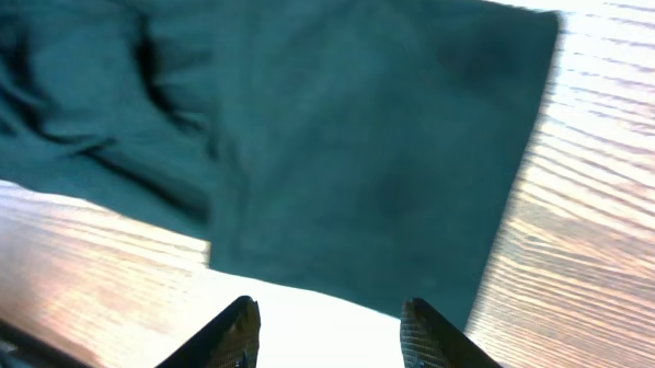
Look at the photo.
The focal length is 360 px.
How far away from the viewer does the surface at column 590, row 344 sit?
21.8 cm
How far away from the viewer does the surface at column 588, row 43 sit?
18.1 cm
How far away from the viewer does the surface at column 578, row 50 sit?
18.3 cm
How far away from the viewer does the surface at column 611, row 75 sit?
18.1 cm
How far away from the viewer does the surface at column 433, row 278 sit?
23.6 cm
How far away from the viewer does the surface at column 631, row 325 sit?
20.9 cm
